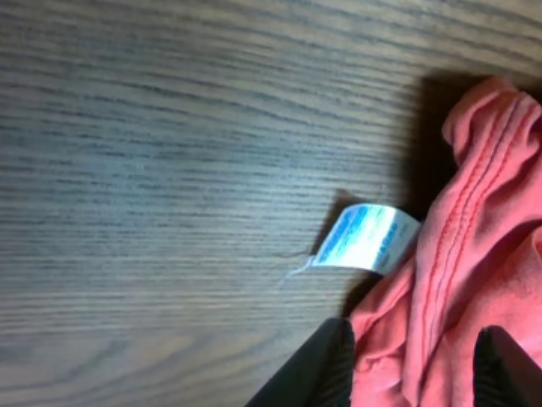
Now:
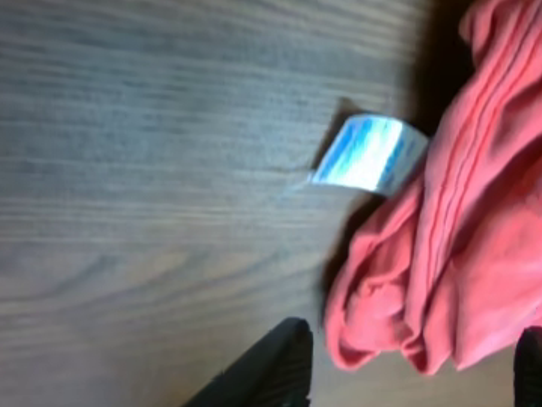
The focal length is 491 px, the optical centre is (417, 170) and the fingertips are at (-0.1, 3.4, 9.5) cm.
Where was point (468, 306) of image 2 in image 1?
[462, 381]
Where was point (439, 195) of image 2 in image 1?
[430, 277]
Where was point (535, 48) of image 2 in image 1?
[509, 151]
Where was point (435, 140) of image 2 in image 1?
[424, 229]
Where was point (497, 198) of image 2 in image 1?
[483, 280]
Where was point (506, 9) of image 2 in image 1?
[482, 118]
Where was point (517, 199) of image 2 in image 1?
[500, 283]
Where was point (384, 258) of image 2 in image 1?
[381, 334]
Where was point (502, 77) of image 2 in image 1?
[481, 176]
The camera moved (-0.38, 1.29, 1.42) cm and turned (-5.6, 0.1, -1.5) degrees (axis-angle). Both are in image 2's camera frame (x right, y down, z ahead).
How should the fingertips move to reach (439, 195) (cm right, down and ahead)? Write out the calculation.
Same point in image 1: (430, 277)
Lens distortion: small
Corrected for the turn = (430, 277) rotated by (5.6, -0.1, 1.5) degrees = (427, 228)
Shift in y = 228 - 195 = 33 px
Pixels from centre = 228 - 170 = 58 px
Depth = (focal length × move down - pixels from centre × move ahead) / shift = (491 × 1.29 - 58 × 1.42) / 33 = (633.39 - 82.36) / 33 = 551.03 / 33 = 16.7 cm
Right of the camera = (x - centre x) × depth / focal length = (439 - 417) × 16.7 / 491 = 0.7 cm
Down from the camera = (y - centre y) × depth / focal length = (195 - 170) × 16.7 / 491 = 0.9 cm
Offset = (right, down, depth) - fingertips = (0.7, 0.9, 16.7) - (-0.1, 3.4, 9.5) = (0.8, -2.5, 7.2) cm
Between the fingers? no
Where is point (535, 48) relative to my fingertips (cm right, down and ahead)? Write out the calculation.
Same point in image 1: (509, 151)
Lens distortion: small
Corrected for the turn = (509, 151) rotated by (5.6, -0.1, 1.5) degrees = (510, 105)
Shift in y = 105 - 48 = 57 px
Pixels from centre = 105 - 170 = -65 px
Depth = (focal length × move down - pixels from centre × move ahead) / shift = (491 × 1.29 - (-65) × 1.42) / 57 = (633.39 - (-92.3)) / 57 = 725.69 / 57 = 12.7 cm
Right of the camera = (x - centre x) × depth / focal length = (535 - 417) × 12.7 / 491 = 3.1 cm
Down from the camera = (y - centre y) × depth / focal length = (48 - 170) × 12.7 / 491 = -3.2 cm
Offset = (right, down, depth) - fingertips = (3.1, -3.2, 12.7) - (-0.1, 3.4, 9.5) = (3.2, -6.6, 3.2) cm
Between the fingers? no
